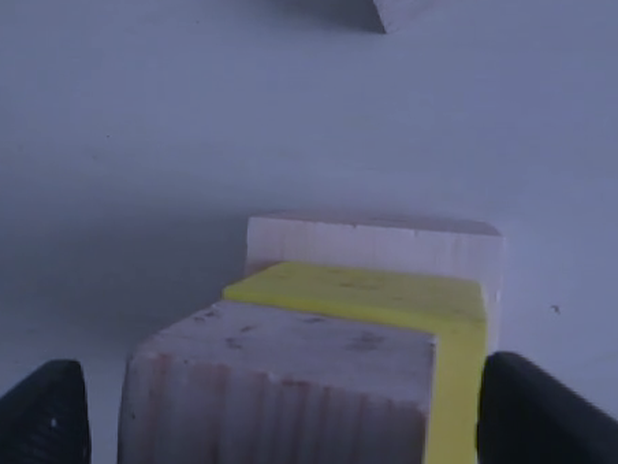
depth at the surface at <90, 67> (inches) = 12.3
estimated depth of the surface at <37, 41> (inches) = 12.6
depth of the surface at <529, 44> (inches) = 10.7
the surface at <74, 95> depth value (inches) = 12.4
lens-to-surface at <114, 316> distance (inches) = 12.5
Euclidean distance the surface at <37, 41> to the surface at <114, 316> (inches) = 5.4
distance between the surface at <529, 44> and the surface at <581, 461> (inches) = 8.5
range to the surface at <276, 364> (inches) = 4.2
